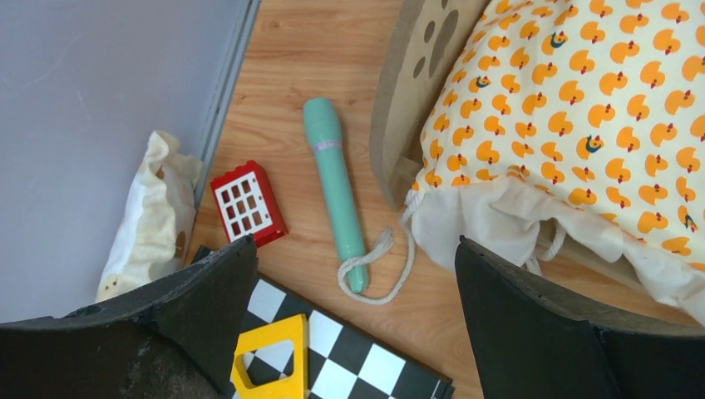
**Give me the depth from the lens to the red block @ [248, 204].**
42.8 centimetres

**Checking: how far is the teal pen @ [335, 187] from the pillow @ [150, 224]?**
20.2 centimetres

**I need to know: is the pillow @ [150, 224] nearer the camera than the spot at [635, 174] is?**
no

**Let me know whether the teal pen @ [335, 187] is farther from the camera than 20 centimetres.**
yes

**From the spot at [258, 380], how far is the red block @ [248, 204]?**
19.3 centimetres

